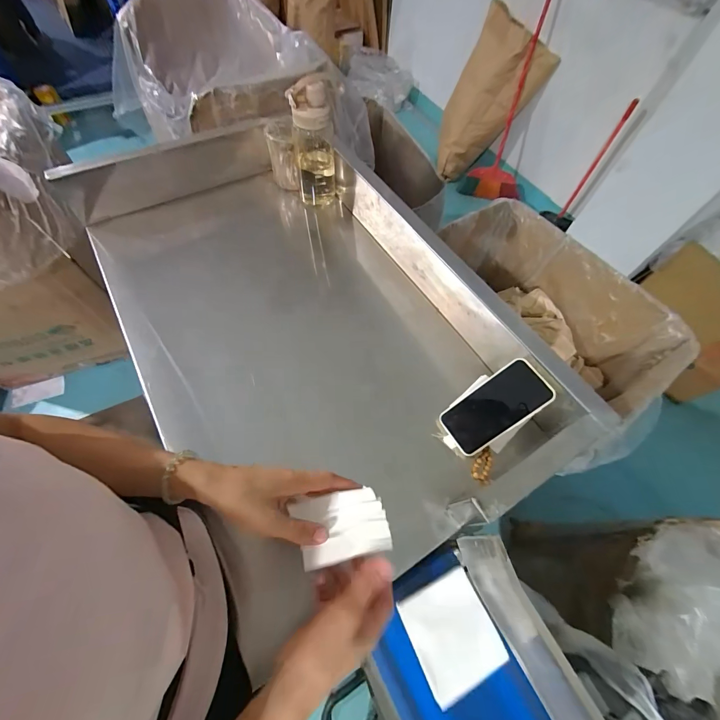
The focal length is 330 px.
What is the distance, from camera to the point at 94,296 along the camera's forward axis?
1.139 meters

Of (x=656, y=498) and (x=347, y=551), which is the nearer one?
(x=347, y=551)

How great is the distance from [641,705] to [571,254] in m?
0.835

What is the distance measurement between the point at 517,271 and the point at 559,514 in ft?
2.903

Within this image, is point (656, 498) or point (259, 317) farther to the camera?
point (656, 498)

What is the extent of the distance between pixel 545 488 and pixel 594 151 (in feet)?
6.021

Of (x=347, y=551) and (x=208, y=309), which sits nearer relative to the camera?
(x=347, y=551)

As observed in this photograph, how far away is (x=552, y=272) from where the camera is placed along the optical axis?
2.977ft

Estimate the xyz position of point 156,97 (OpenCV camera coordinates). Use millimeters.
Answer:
(-642, -829, 1047)

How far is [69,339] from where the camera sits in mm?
1246

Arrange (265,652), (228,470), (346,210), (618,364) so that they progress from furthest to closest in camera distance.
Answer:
(618,364)
(346,210)
(265,652)
(228,470)

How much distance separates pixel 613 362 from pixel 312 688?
3.240 feet

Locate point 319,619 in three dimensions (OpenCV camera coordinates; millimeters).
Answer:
(-38, 242, 310)

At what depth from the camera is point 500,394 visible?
1.597 feet

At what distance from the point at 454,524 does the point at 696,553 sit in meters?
0.528

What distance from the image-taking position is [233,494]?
326 mm

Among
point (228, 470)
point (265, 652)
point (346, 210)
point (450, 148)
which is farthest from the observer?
point (450, 148)

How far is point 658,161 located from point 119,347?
2153mm

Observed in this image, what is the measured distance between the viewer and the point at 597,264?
2.658 feet

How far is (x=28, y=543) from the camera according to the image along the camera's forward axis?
190 mm

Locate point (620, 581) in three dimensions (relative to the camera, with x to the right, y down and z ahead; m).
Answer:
(0.493, 0.419, 0.628)

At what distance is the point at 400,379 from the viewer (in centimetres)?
58.8

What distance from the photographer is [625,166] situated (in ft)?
4.012
